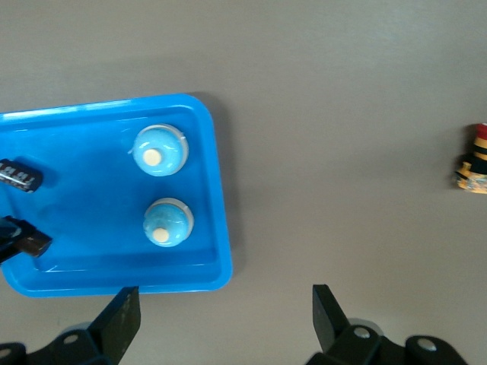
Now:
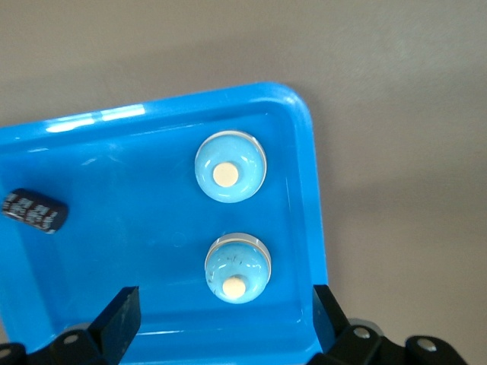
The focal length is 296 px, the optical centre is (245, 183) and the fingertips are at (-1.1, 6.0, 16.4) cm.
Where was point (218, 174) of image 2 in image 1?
[147, 157]
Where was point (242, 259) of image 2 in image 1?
[166, 216]
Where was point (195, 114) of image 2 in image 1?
[133, 112]
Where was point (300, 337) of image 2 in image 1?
[212, 272]
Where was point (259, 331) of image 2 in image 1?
[185, 268]
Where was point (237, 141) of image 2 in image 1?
[162, 133]
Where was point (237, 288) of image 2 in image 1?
[163, 235]
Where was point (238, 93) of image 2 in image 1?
[162, 100]
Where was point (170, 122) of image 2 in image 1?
[117, 116]
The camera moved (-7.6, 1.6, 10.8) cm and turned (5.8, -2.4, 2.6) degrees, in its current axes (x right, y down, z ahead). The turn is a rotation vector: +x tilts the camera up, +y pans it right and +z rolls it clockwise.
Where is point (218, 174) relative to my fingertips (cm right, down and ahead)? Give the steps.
In image 1: (147, 157)
Lens distortion: small
Without the rotation = (147, 157) rotated by (-5.8, 2.4, -2.6) degrees = (160, 191)
Shift in x = 160 - 218 = -58 px
Pixels from centre = 160 - 245 = -85 px
Depth = (focal length * move right - pixels from centre * move ahead) / shift = (296 * (-7.6) - (-85) * 10.8) / (-58) = (-2249.6 - (-918)) / (-58) = -1331.6 / (-58) = 23.0 cm
Right of the camera = (x - centre x) * depth / focal length = (218 - 245) * 23.0 / 296 = -2.1 cm
Down from the camera = (y - centre y) * depth / focal length = (174 - 183) * 23.0 / 296 = -0.7 cm
Offset = (right, down, depth) - fingertips = (-2.1, -0.7, 23.0) - (-1.1, 6.0, 16.4) = (-1.0, -6.7, 6.6) cm
Would the fingertips close on that exact spot? no
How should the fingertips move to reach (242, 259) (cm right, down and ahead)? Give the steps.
In image 1: (166, 216)
Lens distortion: small
Without the rotation = (166, 216) rotated by (-5.8, 2.4, -2.6) degrees = (180, 250)
Shift in x = 180 - 242 = -62 px
Pixels from centre = 180 - 245 = -65 px
Depth = (focal length * move right - pixels from centre * move ahead) / shift = (296 * (-7.6) - (-65) * 10.8) / (-62) = (-2249.6 - (-702)) / (-62) = -1547.6 / (-62) = 25.0 cm
Right of the camera = (x - centre x) * depth / focal length = (242 - 245) * 25.0 / 296 = -0.3 cm
Down from the camera = (y - centre y) * depth / focal length = (259 - 183) * 25.0 / 296 = 6.4 cm
Offset = (right, down, depth) - fingertips = (-0.3, 6.4, 25.0) - (-1.1, 6.0, 16.4) = (0.8, 0.4, 8.6) cm
Would the fingertips close on that exact spot? no
